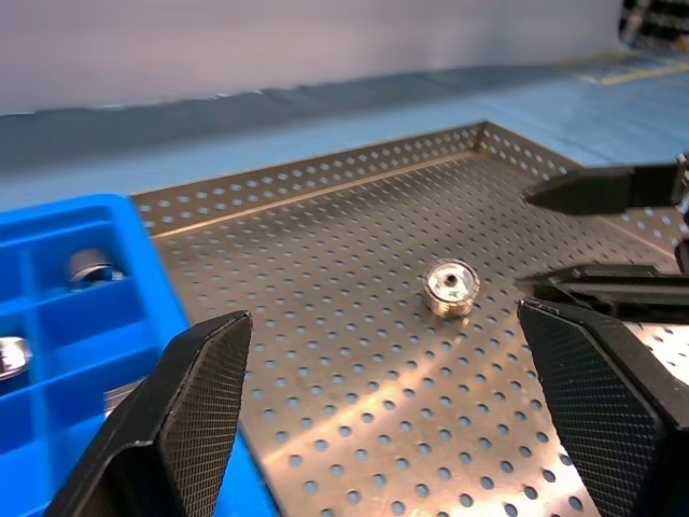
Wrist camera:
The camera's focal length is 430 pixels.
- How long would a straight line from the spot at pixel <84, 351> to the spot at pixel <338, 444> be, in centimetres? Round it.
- approx. 15 cm
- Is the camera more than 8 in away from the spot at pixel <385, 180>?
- yes
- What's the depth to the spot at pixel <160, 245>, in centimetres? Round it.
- approx. 33 cm
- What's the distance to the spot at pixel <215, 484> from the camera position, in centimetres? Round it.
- approx. 8 cm
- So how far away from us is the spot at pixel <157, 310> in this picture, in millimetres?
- approx. 200 mm
